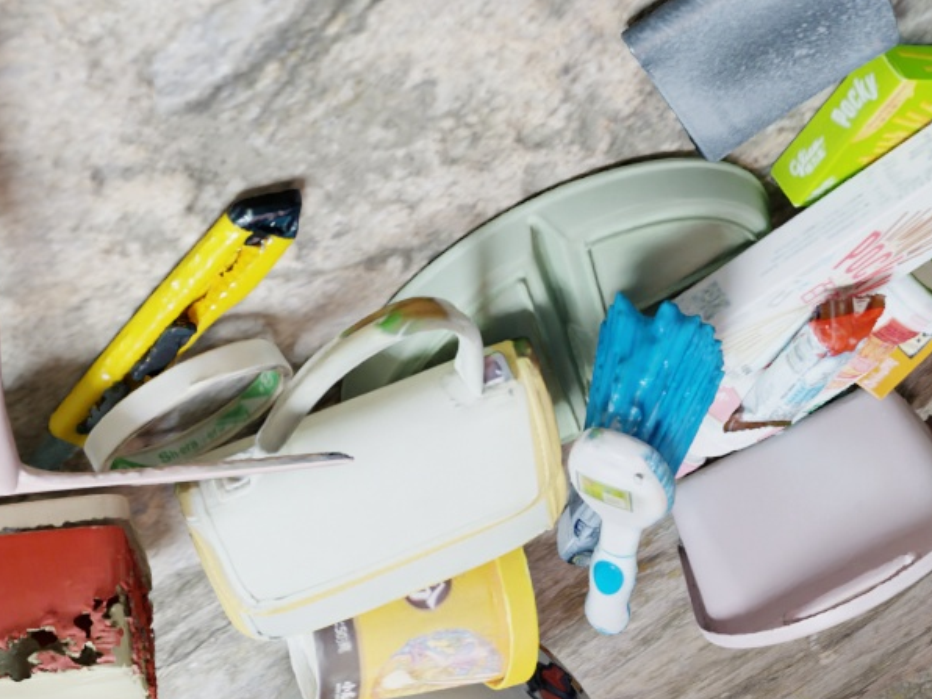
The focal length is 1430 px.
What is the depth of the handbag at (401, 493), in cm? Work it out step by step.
Opposite edges: (191, 535), (548, 389)
True span: about 16.4 cm
Span in the image = sqrt((548 - 191)^2 + (535 - 389)^2) = 386 px
Distance = focal length * true span / span in the image = 1430 * 16.4 / 386 = 60.8 cm
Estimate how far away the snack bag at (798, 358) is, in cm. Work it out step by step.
Opposite edges: (724, 429), (883, 297)
True span: about 10.3 cm
Span in the image = sqrt((883 - 724)^2 + (429 - 297)^2) = 207 px
Distance = focal length * true span / span in the image = 1430 * 10.3 / 207 = 71.2 cm
